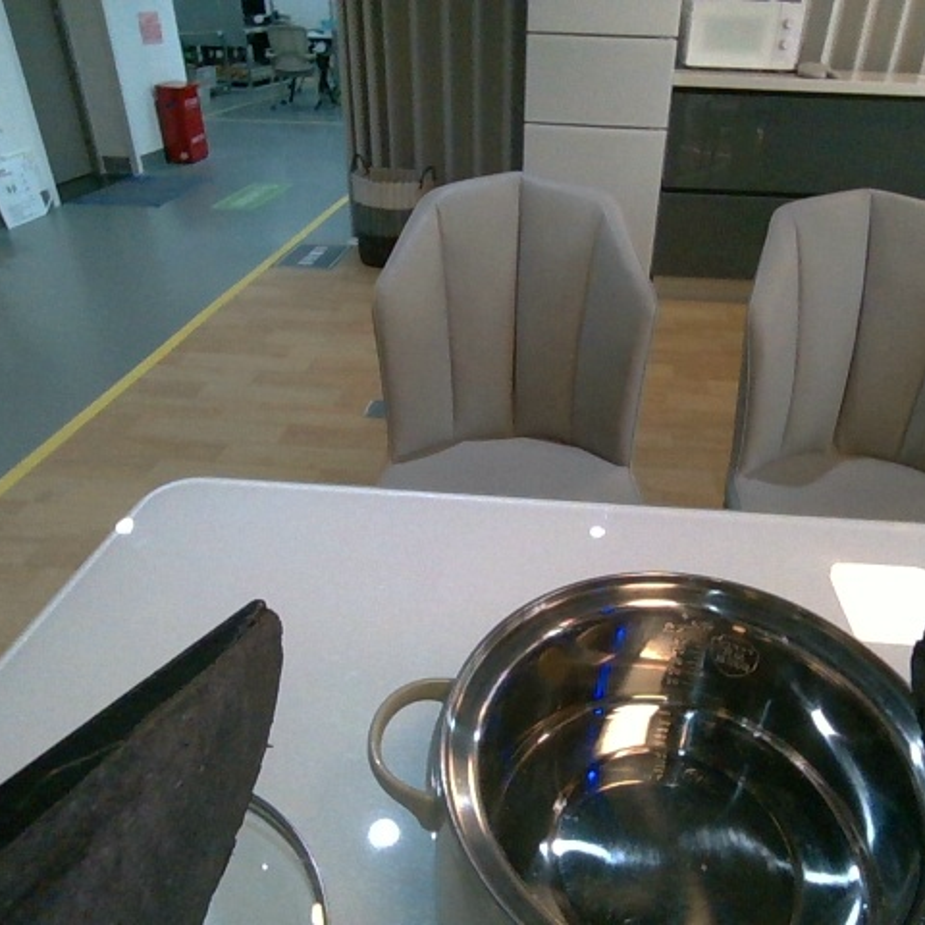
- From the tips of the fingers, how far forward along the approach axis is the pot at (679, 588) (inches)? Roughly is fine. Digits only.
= 11
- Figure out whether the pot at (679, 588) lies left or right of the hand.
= right
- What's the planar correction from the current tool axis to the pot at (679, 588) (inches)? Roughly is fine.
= 3 to the right; 8 down
